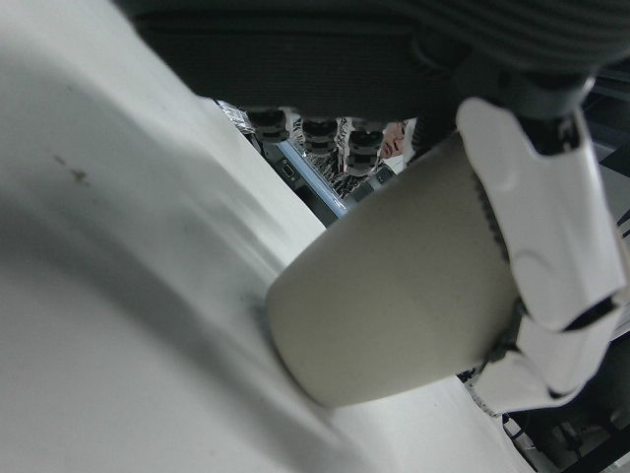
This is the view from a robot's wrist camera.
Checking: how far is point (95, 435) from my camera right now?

Its depth is about 7.5 cm.

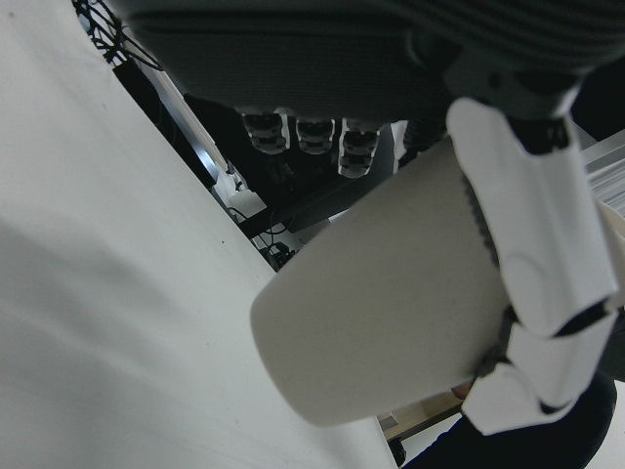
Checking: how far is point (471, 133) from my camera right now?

Its depth is about 7.8 cm.

